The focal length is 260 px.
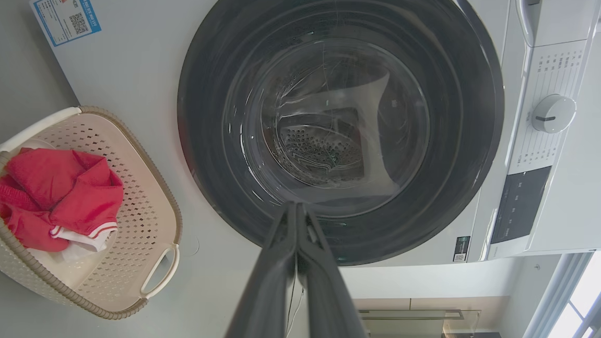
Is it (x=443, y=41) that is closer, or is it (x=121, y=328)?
(x=443, y=41)

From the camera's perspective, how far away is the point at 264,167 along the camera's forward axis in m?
0.437

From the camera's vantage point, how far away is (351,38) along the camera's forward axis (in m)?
0.338

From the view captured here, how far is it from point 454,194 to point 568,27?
0.243m

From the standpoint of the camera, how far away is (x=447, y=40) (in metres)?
0.299

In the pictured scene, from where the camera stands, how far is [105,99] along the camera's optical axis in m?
0.400

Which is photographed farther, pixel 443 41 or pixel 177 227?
pixel 177 227

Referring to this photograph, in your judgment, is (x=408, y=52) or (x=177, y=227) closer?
(x=408, y=52)

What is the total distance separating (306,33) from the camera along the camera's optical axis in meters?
0.336

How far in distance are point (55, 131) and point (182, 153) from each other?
16.6cm

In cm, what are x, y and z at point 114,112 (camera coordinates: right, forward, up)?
(-30.4, 40.8, 9.3)

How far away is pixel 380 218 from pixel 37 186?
0.474m

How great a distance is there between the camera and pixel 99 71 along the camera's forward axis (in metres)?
0.380

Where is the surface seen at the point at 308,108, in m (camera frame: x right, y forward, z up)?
(0.013, 0.412, 0.097)

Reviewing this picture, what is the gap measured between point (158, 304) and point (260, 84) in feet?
1.777

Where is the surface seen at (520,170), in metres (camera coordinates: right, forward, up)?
(0.320, 0.361, -0.002)

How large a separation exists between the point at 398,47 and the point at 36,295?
23.91 inches

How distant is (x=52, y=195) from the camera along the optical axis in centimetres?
30.1

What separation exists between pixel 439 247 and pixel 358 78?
0.326m

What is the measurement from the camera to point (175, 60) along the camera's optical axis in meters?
0.359

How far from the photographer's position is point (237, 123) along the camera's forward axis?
0.391 m
